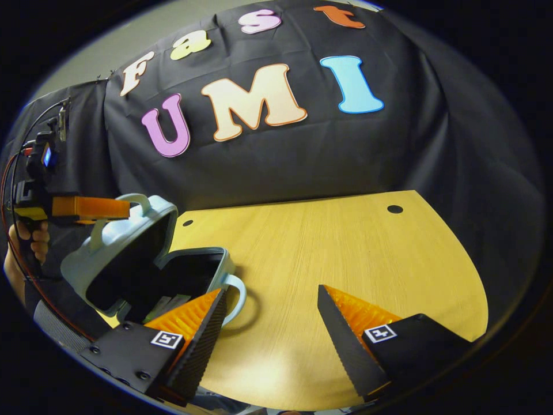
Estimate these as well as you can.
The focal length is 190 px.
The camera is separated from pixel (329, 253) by 452 millimetres.
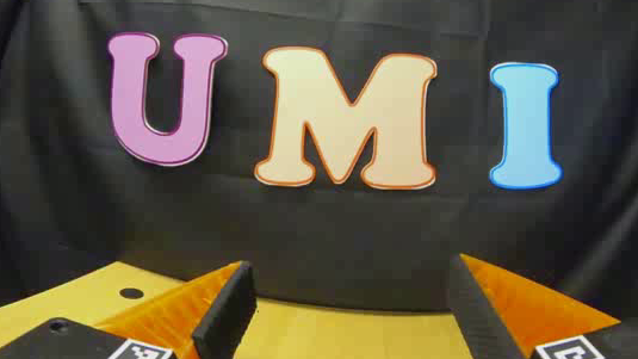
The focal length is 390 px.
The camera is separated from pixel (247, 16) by 680 millimetres.
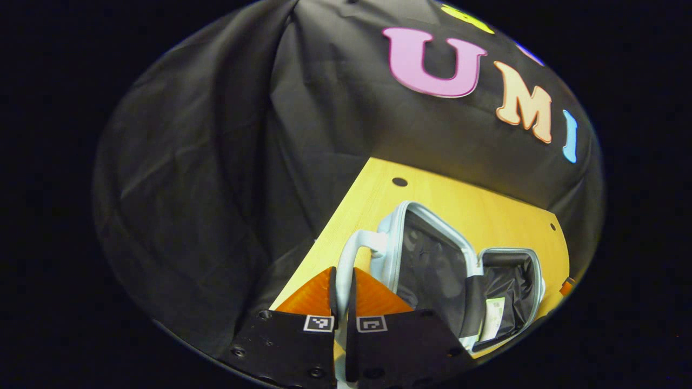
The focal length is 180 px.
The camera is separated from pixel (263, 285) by 703 millimetres.
